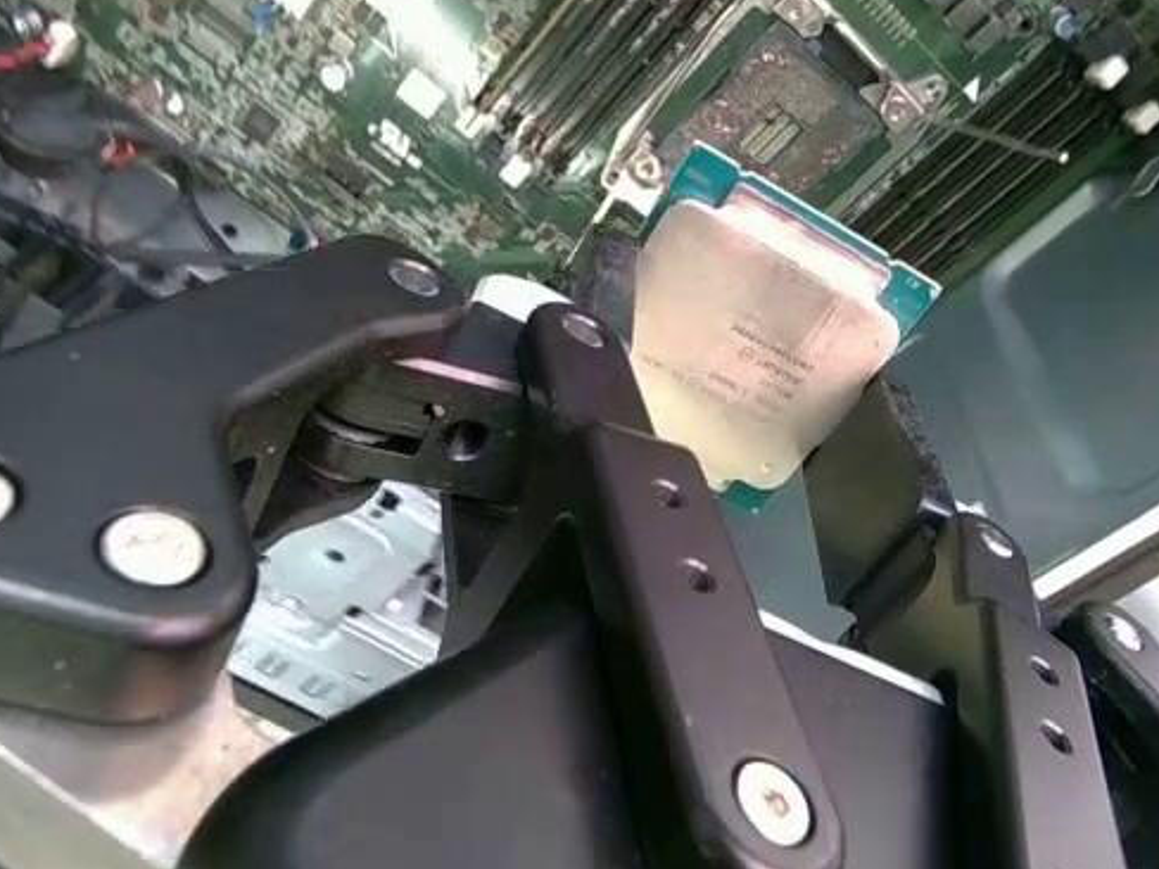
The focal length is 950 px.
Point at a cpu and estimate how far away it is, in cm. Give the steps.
Location: (765, 328)
Opposite edges: (634, 265), (854, 402)
Size in the image = sqrt((854 - 634)**2 + (402 - 265)**2) = 259 px
Physical size ~ 4.2 cm
Distance = focal length * physical size / size in the image = 950 * 4.2 / 259 = 15.4 cm
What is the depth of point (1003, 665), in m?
0.091
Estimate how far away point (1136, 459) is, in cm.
23.9
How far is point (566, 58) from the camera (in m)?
0.299
